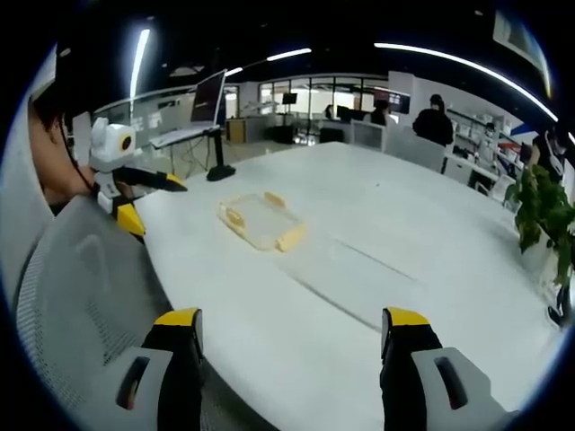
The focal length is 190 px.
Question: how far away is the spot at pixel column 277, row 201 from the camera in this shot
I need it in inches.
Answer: Its depth is about 15.5 in.

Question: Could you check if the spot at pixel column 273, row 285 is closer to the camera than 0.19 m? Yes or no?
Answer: no

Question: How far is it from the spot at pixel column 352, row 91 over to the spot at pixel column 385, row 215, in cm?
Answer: ~552.2 cm

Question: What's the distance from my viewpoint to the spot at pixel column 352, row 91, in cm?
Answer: 426.3 cm.

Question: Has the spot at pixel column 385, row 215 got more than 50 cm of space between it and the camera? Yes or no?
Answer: no

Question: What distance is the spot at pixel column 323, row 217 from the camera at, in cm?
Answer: 37.7 cm.

